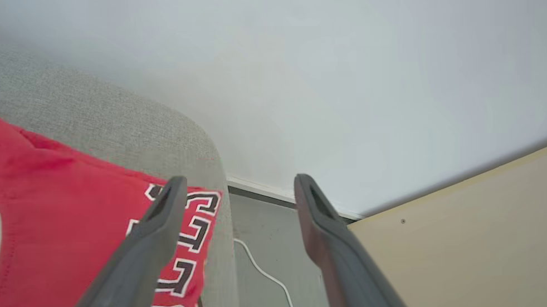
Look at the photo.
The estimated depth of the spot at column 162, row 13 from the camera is 31.3 cm.
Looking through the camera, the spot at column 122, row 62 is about 34.8 cm away.
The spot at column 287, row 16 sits 34.2 cm from the camera.
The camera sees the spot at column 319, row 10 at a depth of 34.1 cm.
